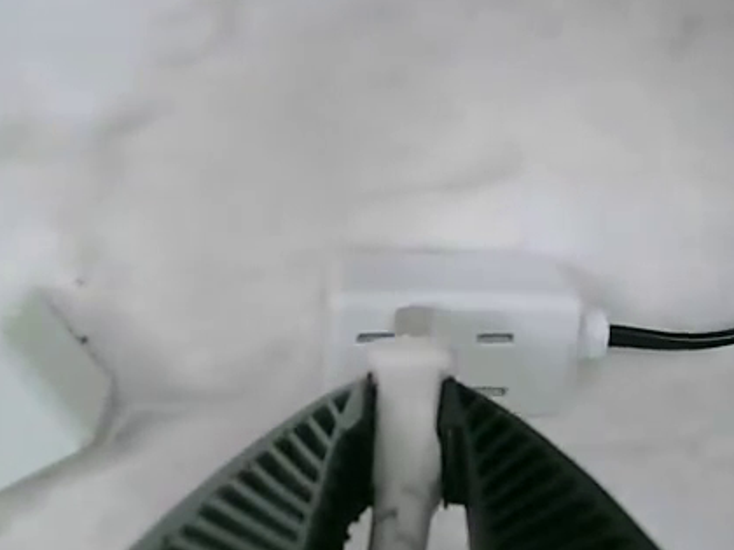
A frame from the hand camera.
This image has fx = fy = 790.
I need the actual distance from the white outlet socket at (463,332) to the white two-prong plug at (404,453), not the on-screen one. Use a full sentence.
distance from the white outlet socket at (463,332) to the white two-prong plug at (404,453) is roughly 36 millimetres

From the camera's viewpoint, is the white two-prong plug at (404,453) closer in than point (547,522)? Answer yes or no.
No

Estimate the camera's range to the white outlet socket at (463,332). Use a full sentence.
The white outlet socket at (463,332) is at a depth of 153 millimetres.

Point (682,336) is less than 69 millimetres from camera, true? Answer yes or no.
No

